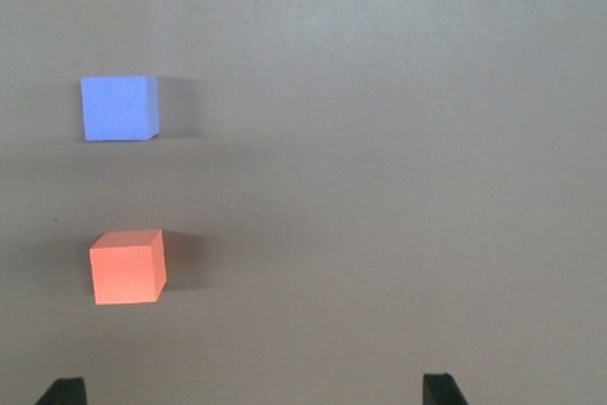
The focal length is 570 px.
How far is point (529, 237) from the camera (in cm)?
63.9
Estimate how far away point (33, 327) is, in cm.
64.4
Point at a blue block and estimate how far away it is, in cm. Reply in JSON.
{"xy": [121, 105], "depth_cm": 53.9}
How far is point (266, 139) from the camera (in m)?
0.608
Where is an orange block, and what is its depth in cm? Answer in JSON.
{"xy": [128, 259], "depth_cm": 57.0}
